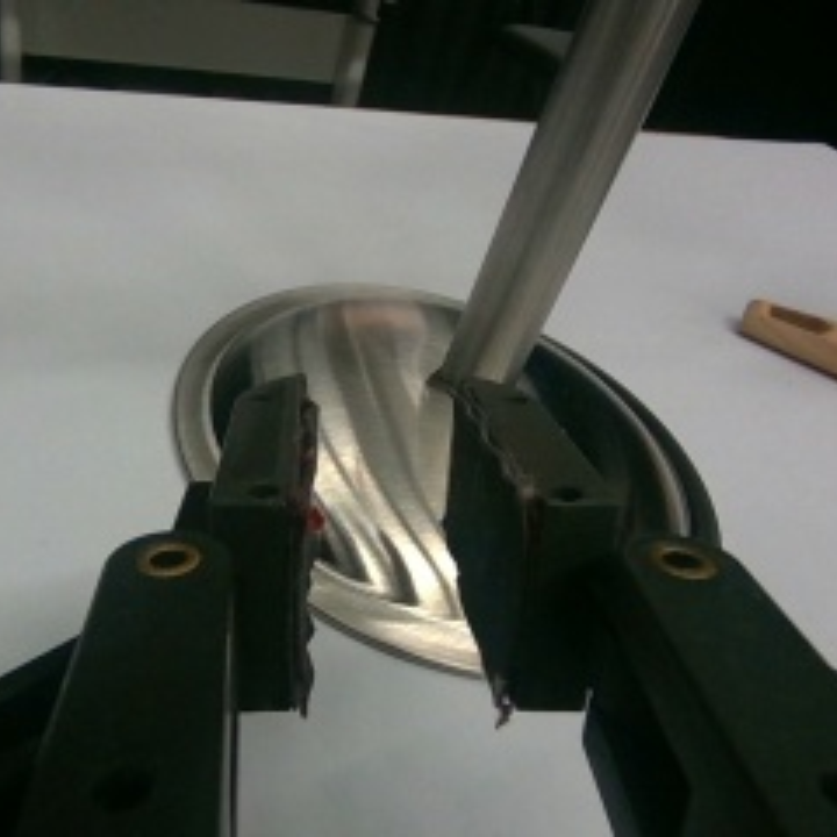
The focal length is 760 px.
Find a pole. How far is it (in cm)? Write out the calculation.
Location: (545, 193)
Edge pixels: (524, 163), (600, 197)
Span in the image = sqrt((600 - 524)**2 + (197 - 163)**2) = 83 px
Real span ~ 1.7 cm
Distance from the camera = focal length * real span / span in the image = 760 * 1.7 / 83 = 15.6 cm
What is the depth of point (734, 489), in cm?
21.9
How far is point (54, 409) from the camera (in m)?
0.183
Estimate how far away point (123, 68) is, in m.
1.587
